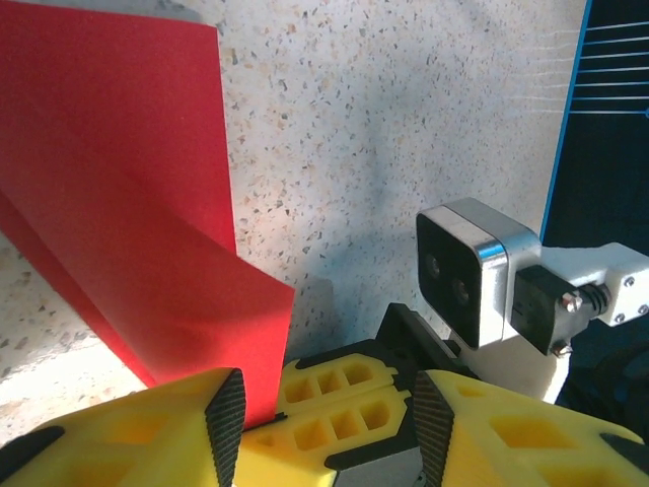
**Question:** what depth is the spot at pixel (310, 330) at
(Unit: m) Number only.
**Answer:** 0.182

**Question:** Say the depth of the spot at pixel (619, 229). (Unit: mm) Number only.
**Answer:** 538

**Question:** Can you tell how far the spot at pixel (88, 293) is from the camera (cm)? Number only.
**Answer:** 10.2

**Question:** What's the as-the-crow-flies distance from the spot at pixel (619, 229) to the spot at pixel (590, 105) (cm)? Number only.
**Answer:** 17.8

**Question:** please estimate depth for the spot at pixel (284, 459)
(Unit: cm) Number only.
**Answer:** 12.4

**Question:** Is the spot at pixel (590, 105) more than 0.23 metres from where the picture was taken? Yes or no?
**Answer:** Yes.

